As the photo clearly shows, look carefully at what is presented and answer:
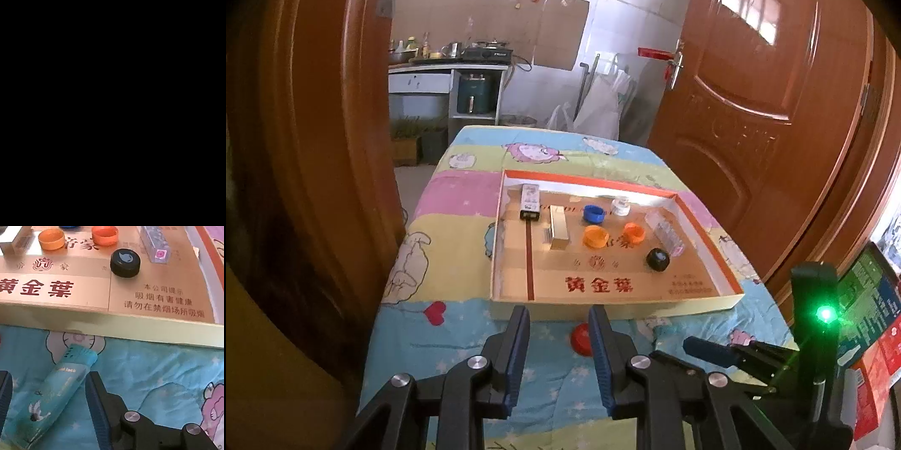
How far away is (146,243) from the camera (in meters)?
0.21

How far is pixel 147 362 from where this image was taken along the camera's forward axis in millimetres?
155

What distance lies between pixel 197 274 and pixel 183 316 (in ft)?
0.21

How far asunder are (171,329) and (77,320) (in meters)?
0.07

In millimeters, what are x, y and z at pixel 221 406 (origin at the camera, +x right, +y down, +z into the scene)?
(90, 53, 143)

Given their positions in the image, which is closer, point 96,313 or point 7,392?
point 7,392

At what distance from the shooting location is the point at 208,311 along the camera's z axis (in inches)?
7.35

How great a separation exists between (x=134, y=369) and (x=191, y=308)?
0.274 ft

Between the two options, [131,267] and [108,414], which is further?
[131,267]

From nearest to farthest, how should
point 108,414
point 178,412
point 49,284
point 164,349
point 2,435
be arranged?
1. point 108,414
2. point 2,435
3. point 178,412
4. point 164,349
5. point 49,284

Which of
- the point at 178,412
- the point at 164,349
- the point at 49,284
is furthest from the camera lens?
the point at 49,284

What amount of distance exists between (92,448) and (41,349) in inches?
3.30

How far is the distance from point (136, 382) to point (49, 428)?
0.07 metres

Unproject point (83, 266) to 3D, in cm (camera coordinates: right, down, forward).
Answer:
(-2.6, -7.0, 19.9)

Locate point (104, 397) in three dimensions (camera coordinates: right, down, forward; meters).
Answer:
(-0.003, 0.028, 0.097)

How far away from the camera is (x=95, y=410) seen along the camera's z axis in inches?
3.83

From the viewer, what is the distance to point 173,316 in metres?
0.18

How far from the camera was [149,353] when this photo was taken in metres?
0.16

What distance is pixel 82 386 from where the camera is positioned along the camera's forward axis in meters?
0.14

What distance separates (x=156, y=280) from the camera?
0.20 metres

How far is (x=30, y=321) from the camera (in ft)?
0.50

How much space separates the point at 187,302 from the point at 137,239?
9.8 cm

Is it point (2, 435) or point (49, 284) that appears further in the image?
point (49, 284)
